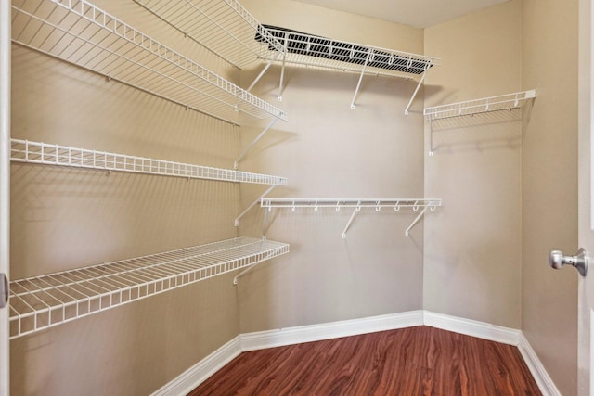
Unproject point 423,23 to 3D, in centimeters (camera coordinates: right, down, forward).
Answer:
(94, -129, 202)

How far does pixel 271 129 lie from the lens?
1.76 metres

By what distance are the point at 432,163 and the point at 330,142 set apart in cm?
82

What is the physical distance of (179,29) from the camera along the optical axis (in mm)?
1292

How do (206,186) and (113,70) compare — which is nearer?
(113,70)

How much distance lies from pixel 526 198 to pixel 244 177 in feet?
5.60

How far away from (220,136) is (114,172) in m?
0.63

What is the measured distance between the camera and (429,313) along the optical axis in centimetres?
206

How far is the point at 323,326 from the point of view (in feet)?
6.08

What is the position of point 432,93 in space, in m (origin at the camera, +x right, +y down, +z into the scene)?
(1.02, -0.79, 2.06)

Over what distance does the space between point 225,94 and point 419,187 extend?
5.05ft

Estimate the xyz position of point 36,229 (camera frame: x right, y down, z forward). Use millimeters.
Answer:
(-793, 96, 833)

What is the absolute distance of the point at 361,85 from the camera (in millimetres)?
1944

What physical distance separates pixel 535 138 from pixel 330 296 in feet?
5.09

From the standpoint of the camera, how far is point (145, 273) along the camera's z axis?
3.21ft

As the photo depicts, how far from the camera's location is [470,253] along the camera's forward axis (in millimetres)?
1938

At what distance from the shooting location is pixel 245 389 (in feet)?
4.49

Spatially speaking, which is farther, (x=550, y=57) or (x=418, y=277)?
(x=418, y=277)

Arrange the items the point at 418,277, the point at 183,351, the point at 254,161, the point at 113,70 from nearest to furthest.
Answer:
the point at 113,70, the point at 183,351, the point at 254,161, the point at 418,277

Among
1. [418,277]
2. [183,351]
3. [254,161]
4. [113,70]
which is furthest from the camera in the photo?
[418,277]

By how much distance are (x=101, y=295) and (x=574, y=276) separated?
171 centimetres

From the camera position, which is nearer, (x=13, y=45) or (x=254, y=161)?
(x=13, y=45)

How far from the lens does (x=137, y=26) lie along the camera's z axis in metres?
1.12
